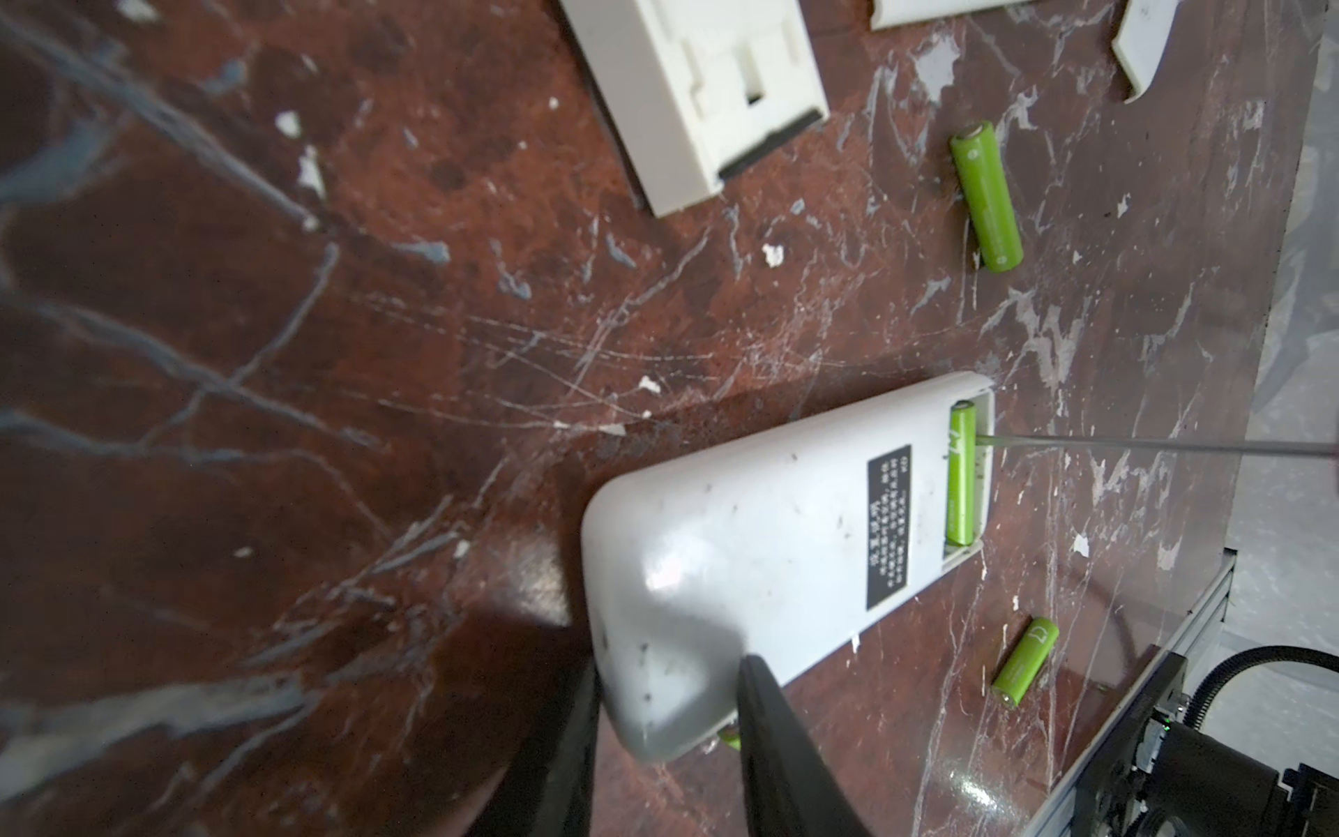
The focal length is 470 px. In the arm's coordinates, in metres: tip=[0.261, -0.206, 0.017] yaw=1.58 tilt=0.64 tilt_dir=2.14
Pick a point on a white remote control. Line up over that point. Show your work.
White remote control: pixel (761, 552)
Spot straight below the gripper: (663, 688)
Gap right in the image ≈ 0.018 m
Gap up in the image ≈ 0.026 m
Image right, in the arm's axes = (cos(yaw), sin(yaw)) = (cos(1.58), sin(1.58)) = (-0.009, 1.000)
Image up, in the arm's axes = (-sin(yaw), cos(yaw)) = (-1.000, -0.009)
Move = gap right × image right + gap up × image up = 0.018 × (-0.009, 1.000) + 0.026 × (-1.000, -0.009) = (-0.026, 0.018) m
New position = tip + move = (0.261, -0.206) + (-0.026, 0.018) = (0.235, -0.188) m
Distance to move = √((-0.026)² + 0.018²) = 0.032 m
Lined up before the move (within 0.02 m)? 0.032 ≥ 0.02, so no
